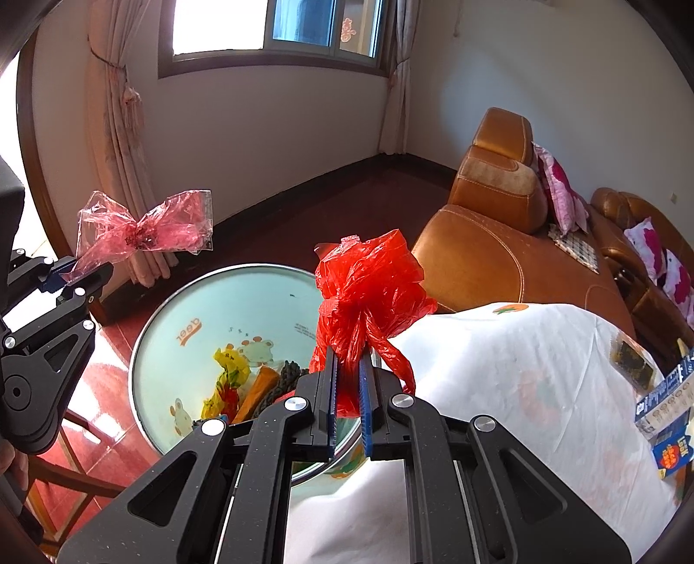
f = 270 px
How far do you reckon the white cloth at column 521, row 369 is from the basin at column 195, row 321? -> 13.4 inches
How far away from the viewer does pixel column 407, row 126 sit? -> 83.8 inches
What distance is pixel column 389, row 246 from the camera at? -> 4.8 inches
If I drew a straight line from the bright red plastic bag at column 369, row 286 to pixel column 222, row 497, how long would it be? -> 3.9 inches
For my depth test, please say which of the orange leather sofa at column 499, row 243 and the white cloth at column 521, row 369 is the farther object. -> The orange leather sofa
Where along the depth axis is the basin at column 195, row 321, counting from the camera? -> 10.7 inches
